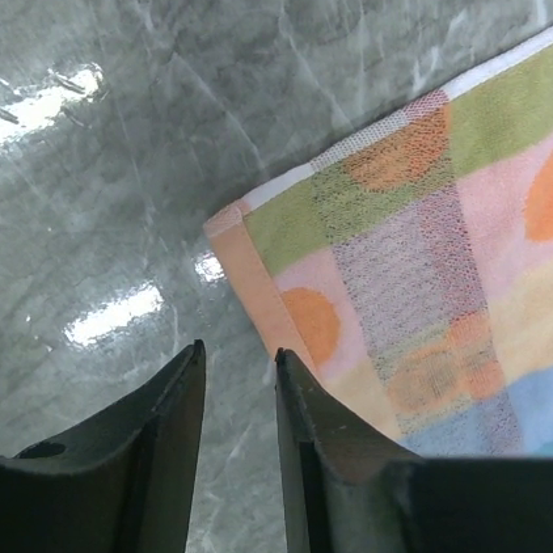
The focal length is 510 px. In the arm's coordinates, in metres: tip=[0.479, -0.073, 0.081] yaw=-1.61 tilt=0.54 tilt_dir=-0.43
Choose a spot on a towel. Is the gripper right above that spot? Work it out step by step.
Towel: at (473, 243)
Spot straight below the gripper: (211, 281)
Error right in the picture ≈ 0.117 m
Error up in the picture ≈ 0.010 m
Picture right, in the arm's axes = (cos(yaw), sin(yaw)) = (cos(-1.61), sin(-1.61)) = (-0.039, -0.999)
Picture up, in the arm's axes = (-sin(yaw), cos(yaw)) = (0.999, -0.039)
Move = error right · picture right + error up · picture up = 0.117 · (-0.039, -0.999) + 0.010 · (0.999, -0.039) = (0.005, -0.117) m
Goal = tip + move = (0.479, -0.073) + (0.005, -0.117) = (0.484, -0.190) m
Distance to move = √(0.005² + (-0.117)²) = 0.117 m
Lined up (within 0.02 m)? 0.117 ≥ 0.02, so no
